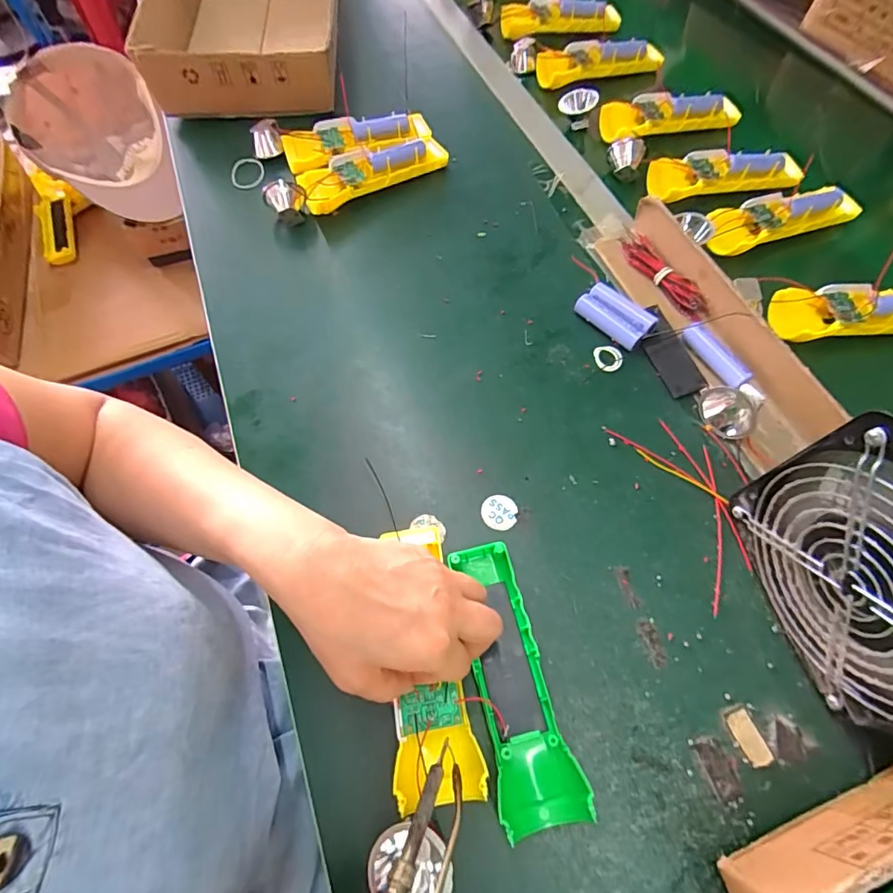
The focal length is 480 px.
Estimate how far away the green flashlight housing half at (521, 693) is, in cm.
30.2
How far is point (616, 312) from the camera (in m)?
0.418
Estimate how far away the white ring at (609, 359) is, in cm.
41.9
